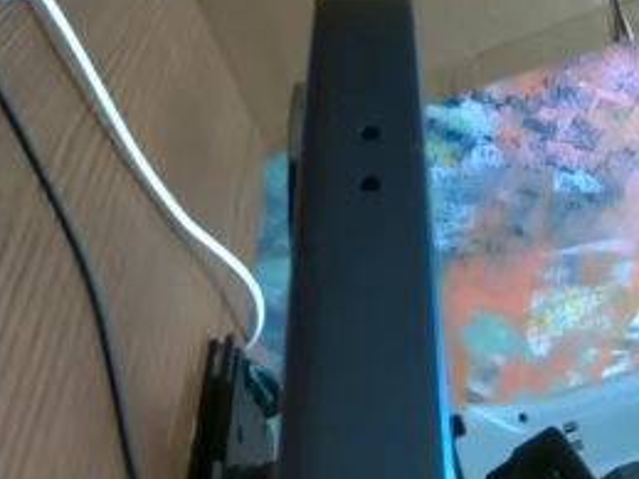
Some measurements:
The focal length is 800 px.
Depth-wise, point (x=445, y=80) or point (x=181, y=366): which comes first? Point (x=181, y=366)
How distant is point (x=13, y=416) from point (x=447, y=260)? About 31.7 in
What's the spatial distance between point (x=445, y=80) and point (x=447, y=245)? About 9.9 in
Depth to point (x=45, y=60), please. About 19.9 in
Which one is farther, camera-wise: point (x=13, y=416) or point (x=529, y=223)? Point (x=529, y=223)
